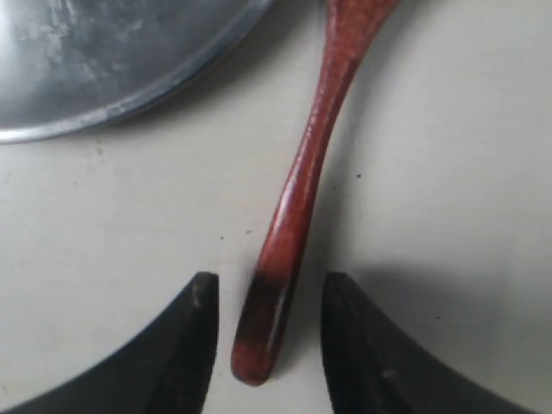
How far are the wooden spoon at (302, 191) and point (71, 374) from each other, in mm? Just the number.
102

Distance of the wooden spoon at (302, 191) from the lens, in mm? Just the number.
118

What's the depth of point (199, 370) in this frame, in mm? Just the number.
93

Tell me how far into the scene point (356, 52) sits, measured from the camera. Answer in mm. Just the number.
114

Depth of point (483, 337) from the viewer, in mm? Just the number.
140

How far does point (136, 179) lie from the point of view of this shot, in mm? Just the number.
133

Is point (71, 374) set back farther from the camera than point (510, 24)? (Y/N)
Y

